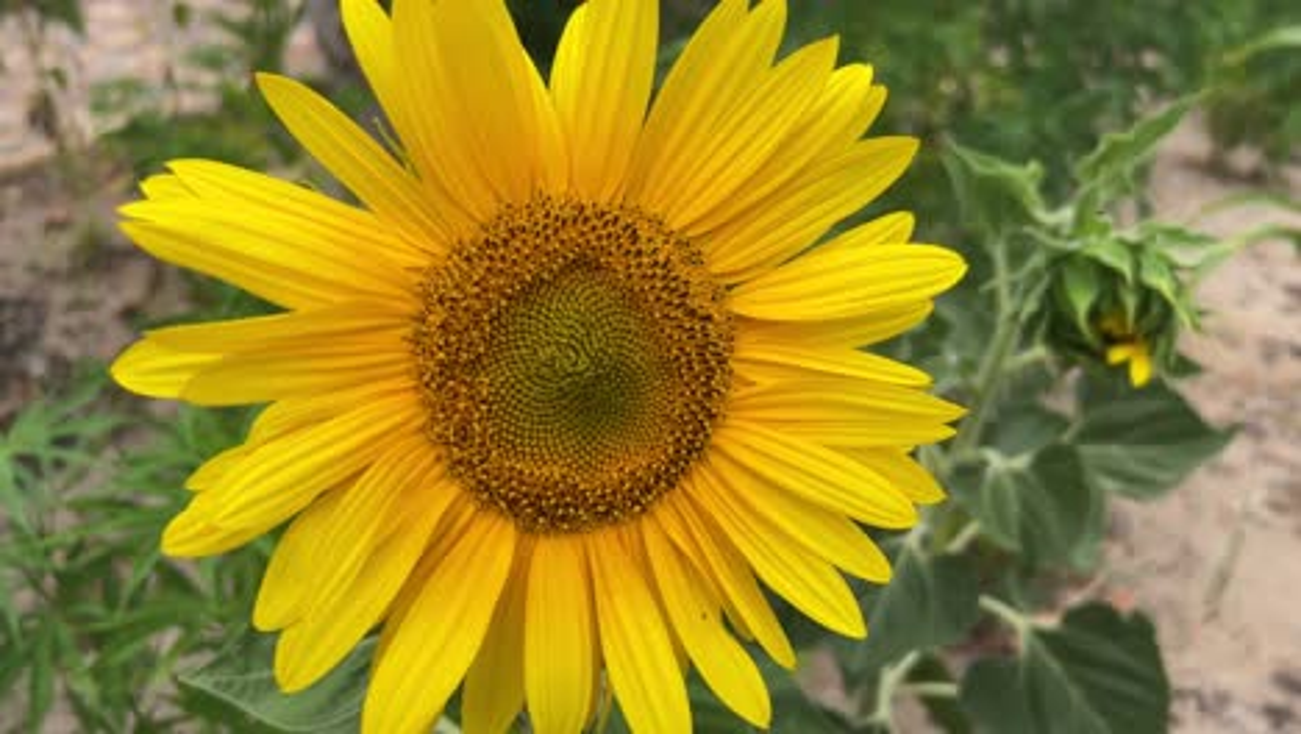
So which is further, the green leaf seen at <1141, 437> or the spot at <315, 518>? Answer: The green leaf seen at <1141, 437> is more distant.
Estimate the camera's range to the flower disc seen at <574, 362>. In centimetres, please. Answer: Close to 45.0 cm.
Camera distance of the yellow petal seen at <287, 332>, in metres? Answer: Estimated at 0.416 m.
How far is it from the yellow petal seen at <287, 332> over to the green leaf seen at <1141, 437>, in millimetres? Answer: It comes to 320 mm.
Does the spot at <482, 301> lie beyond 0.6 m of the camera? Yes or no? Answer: no
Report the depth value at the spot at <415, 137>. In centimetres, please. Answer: That's 42.2 cm.
